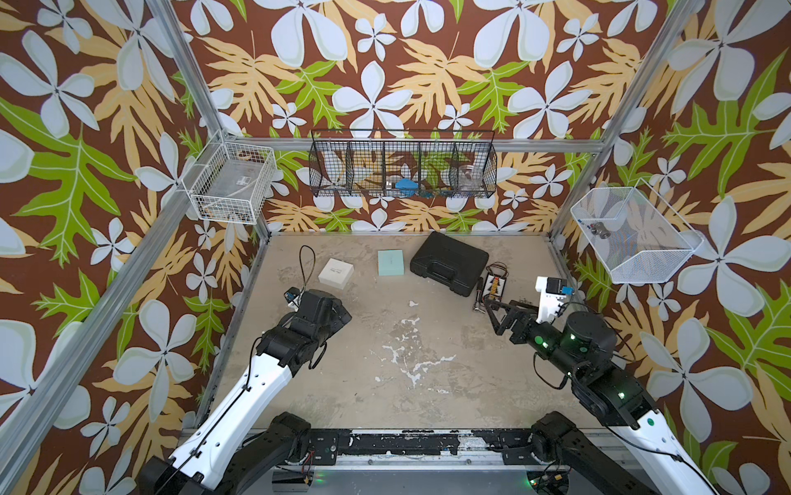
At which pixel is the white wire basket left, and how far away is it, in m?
(231, 183), 0.867 m
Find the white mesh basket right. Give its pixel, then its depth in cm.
(641, 239), 82.1 cm
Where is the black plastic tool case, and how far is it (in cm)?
(459, 265), 106.4 cm
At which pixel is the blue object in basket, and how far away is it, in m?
(406, 187), 0.956 m
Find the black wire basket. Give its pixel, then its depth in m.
(385, 163), 0.990 m
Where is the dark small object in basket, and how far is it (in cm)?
(598, 228), 87.5 cm
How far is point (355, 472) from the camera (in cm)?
73.2
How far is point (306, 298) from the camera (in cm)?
58.1
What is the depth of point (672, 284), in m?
0.73
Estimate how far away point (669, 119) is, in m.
0.74
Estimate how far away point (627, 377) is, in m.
0.48
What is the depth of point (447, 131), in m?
0.94
